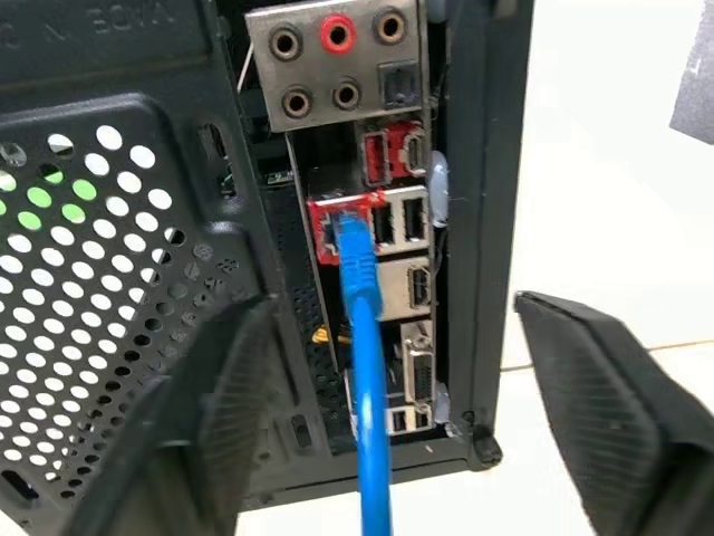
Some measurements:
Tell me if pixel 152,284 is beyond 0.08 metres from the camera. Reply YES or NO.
YES

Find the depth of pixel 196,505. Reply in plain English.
It's 0.065 metres away.

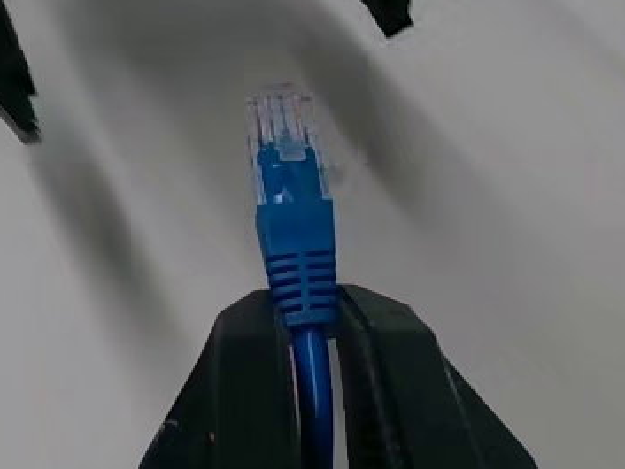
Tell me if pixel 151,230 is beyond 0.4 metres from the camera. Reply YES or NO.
NO

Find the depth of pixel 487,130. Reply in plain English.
It's 0.198 metres away.

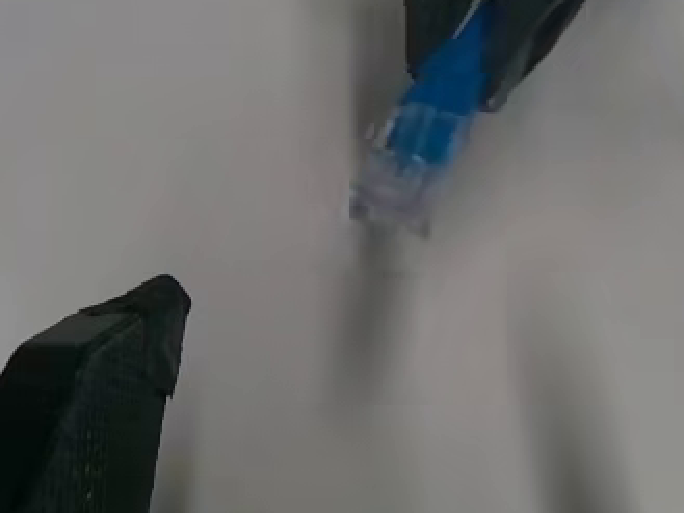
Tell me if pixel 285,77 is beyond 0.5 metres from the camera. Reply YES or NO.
NO

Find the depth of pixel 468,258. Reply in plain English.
It's 0.181 metres away.

